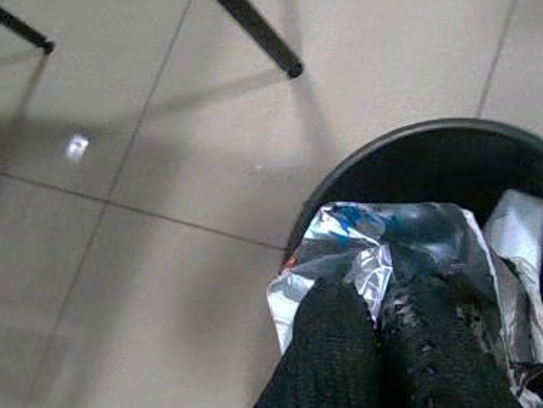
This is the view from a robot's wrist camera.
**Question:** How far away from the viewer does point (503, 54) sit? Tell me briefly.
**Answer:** Point (503, 54) sits about 0.699 m away.

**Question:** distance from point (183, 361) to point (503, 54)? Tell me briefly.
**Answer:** My estimate is 0.571 m.

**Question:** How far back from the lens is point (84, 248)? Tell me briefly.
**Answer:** Close to 0.957 m.

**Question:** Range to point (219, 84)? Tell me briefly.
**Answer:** 0.917 m or so.

